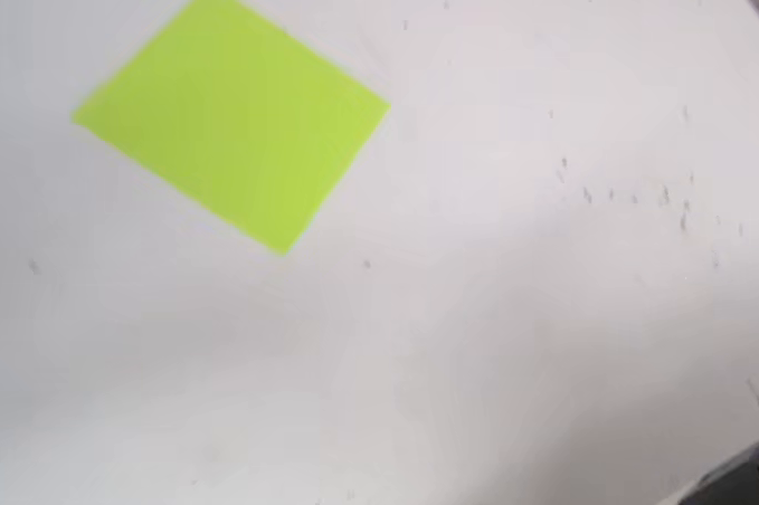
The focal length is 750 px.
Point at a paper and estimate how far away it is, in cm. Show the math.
Pixel: (228, 106)
Opposite edges: (141, 50), (338, 181)
Span in pixels = sqrt((338 - 141)**2 + (181 - 50)**2) = 237 px
True span ~ 11.8 cm
Distance = focal length * true span / span in pixels = 750 * 11.8 / 237 = 37.3 cm
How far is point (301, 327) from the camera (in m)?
0.35
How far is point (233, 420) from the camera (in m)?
0.32
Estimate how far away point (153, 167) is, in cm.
36.1
